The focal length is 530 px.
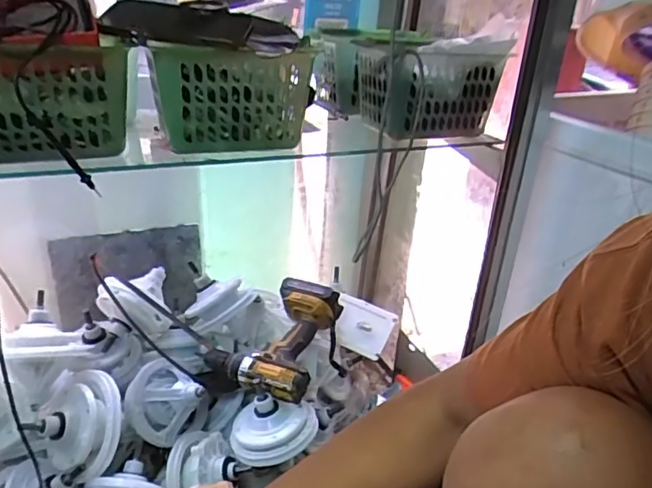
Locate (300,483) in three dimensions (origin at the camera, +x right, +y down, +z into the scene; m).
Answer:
(-0.022, 0.201, 0.448)

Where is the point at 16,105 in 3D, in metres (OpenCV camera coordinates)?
(-0.310, -0.139, 0.535)

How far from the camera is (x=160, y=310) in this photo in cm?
97.3

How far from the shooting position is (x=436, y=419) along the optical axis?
43.2 centimetres

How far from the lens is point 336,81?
874 mm

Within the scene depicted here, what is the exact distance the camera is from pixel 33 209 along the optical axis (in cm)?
109.5

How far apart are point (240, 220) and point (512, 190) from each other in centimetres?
55.7

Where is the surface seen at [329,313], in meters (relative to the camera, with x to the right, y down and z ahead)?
(0.006, 0.130, 0.994)

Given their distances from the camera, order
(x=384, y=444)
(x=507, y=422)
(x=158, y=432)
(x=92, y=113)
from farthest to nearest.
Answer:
1. (x=158, y=432)
2. (x=92, y=113)
3. (x=384, y=444)
4. (x=507, y=422)

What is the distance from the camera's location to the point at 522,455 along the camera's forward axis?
27.3 cm

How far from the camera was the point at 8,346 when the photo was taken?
0.806m

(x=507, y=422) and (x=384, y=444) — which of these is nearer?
(x=507, y=422)

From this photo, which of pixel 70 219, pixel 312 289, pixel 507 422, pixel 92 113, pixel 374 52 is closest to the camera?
pixel 507 422

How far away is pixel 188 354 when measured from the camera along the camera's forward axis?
1.015 metres

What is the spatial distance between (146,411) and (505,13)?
0.851m

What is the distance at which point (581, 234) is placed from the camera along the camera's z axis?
820 mm

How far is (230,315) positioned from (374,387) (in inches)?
17.74

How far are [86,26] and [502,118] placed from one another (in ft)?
2.053

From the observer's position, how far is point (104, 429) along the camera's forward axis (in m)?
0.845

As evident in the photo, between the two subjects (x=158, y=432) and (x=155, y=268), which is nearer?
(x=158, y=432)

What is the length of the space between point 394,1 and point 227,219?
1.861 ft

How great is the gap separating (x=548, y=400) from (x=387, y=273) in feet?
3.039

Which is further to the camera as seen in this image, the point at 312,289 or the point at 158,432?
the point at 312,289
